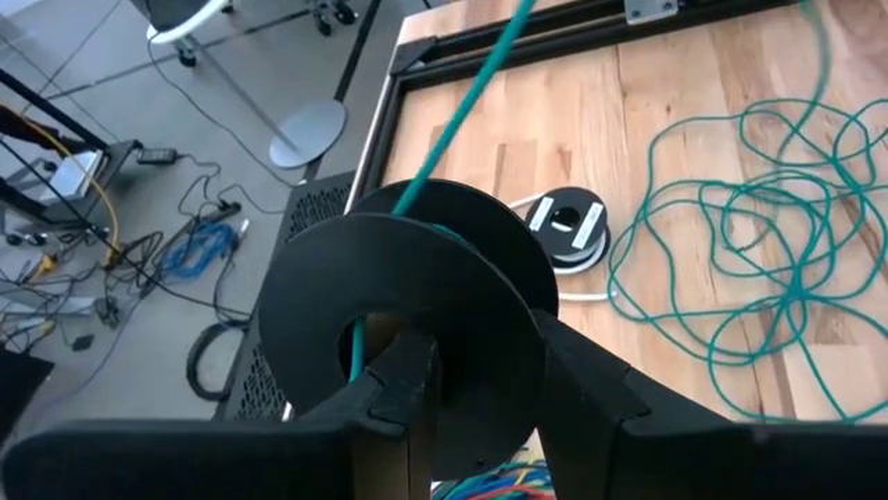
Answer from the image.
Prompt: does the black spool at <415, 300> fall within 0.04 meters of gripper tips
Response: yes

